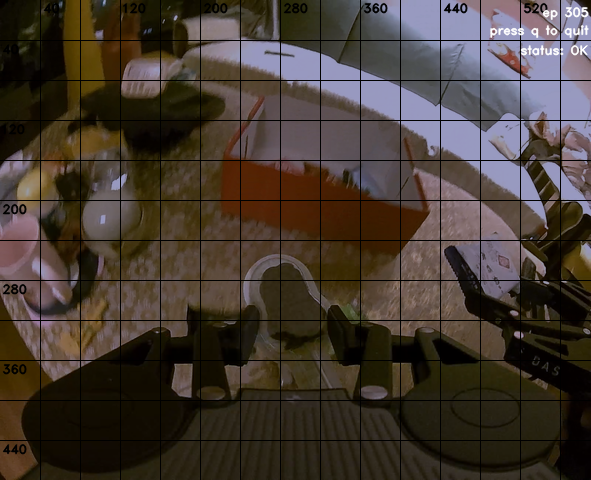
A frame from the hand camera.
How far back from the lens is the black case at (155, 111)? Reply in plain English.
Looking through the camera, the black case at (155, 111) is about 37.5 centimeters away.

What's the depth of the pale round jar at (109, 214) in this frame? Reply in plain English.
From the viewpoint of this photo, the pale round jar at (109, 214) is 28.1 centimeters away.

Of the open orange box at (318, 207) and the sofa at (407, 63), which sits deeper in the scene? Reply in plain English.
For the open orange box at (318, 207) versus the sofa at (407, 63), the deeper object is the sofa.

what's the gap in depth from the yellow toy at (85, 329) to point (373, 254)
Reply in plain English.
The camera's distance to point (373, 254) is greater than its distance to the yellow toy at (85, 329) by 16.5 centimeters.

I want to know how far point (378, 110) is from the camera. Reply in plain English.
In this image, the depth of point (378, 110) is roughly 97.2 centimeters.

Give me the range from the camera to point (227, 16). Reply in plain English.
The range from the camera to point (227, 16) is 120.9 centimeters.

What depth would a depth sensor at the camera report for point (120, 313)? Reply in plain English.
Seen from the camera, point (120, 313) lies at a depth of 28.4 centimeters.

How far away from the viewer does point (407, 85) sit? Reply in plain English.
The depth of point (407, 85) is 130.7 centimeters.

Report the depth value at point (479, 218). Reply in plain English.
From the lens, point (479, 218) is about 55.5 centimeters away.

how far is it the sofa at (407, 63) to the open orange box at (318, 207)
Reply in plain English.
Taking depth into account, the sofa at (407, 63) and the open orange box at (318, 207) are 145.8 centimeters apart.

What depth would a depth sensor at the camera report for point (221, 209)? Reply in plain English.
The range from the camera to point (221, 209) is 41.3 centimeters.

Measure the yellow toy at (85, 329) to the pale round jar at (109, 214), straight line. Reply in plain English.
As the crow flies, the yellow toy at (85, 329) to the pale round jar at (109, 214) is 14.3 centimeters.

